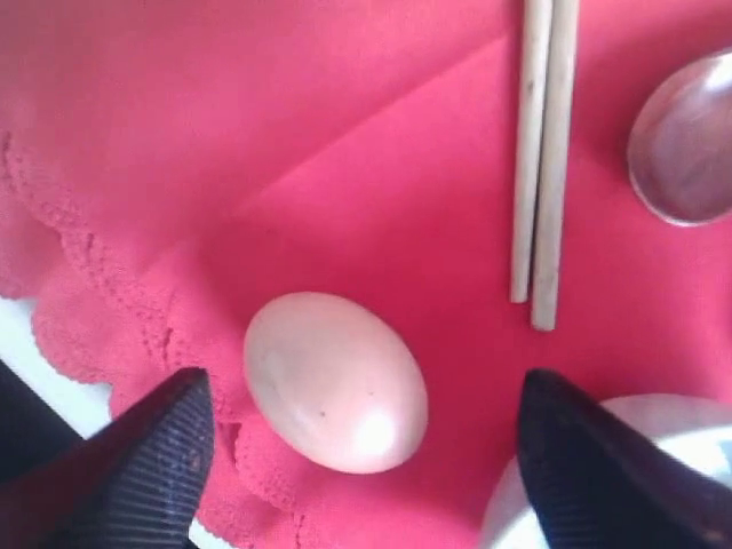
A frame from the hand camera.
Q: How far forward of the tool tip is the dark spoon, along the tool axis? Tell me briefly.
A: The axial distance from the jaws to the dark spoon is 47 mm.
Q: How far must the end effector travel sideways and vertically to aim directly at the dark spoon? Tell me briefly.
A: You point straight at the dark spoon after moving 83 mm right and 50 mm up.
